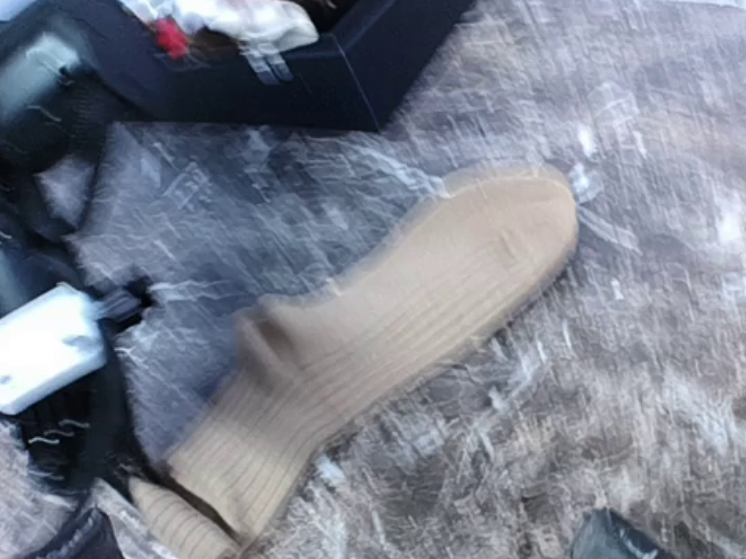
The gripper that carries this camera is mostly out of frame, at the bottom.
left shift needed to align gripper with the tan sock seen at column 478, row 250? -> No
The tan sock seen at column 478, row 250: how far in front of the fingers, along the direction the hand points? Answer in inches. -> 7.0
